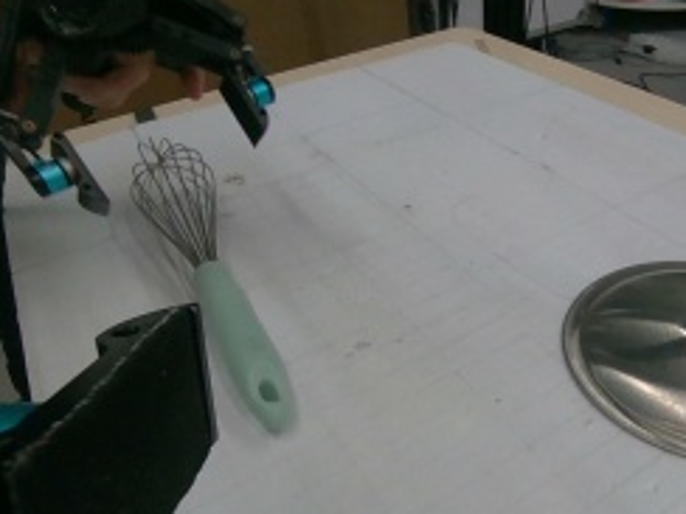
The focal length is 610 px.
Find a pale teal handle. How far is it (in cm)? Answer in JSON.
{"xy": [240, 335], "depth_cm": 32.0}
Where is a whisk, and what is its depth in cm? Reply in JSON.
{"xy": [172, 189], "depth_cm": 49.3}
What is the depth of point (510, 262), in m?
0.390
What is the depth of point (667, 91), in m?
2.278
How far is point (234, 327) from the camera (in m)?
0.325
